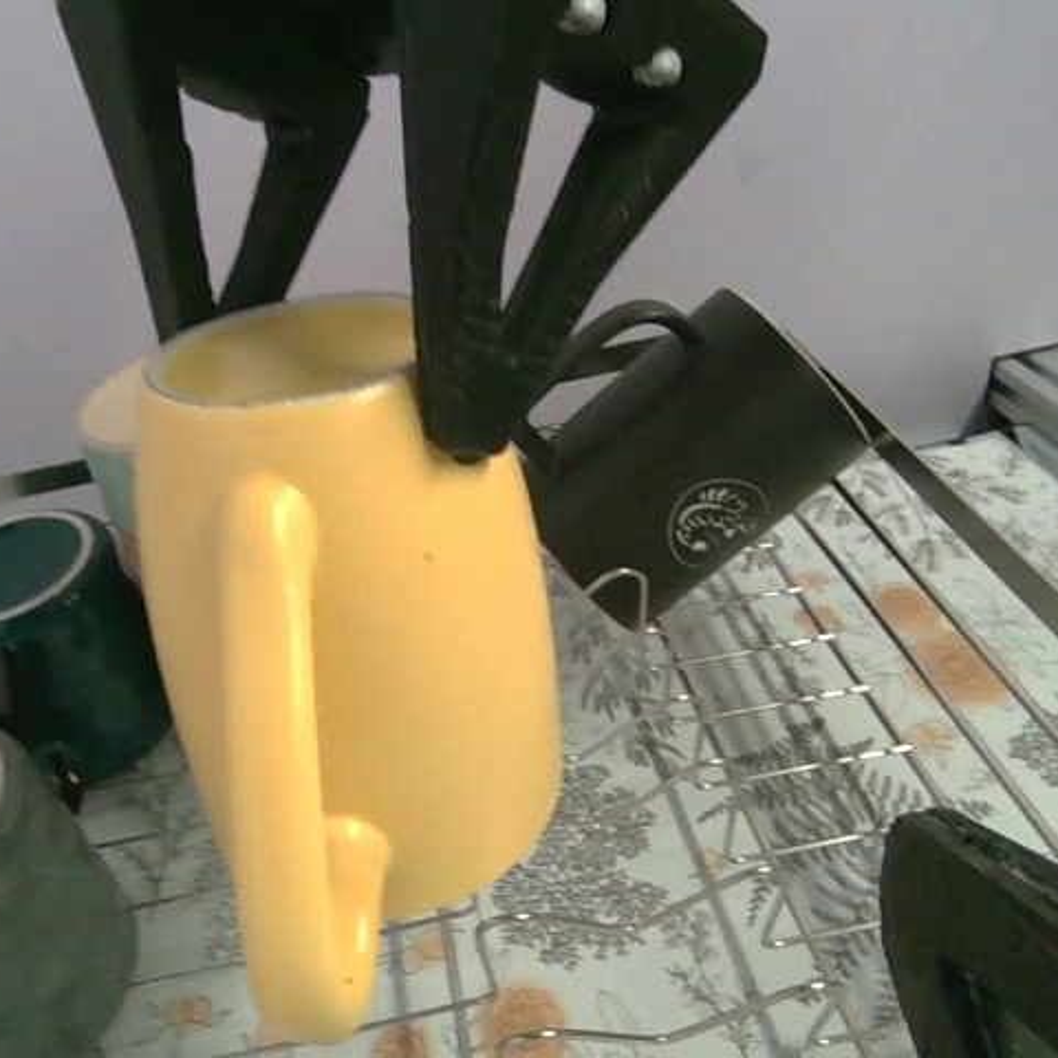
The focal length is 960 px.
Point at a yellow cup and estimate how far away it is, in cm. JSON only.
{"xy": [338, 549], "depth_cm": 14.7}
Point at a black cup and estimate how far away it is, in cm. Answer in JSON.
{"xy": [719, 430], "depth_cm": 33.5}
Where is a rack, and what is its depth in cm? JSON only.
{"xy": [752, 743], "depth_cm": 37.8}
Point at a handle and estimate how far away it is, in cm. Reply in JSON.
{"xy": [311, 858], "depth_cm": 13.2}
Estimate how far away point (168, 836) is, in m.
0.393
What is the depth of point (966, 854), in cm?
8.0
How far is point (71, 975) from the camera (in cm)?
28.5
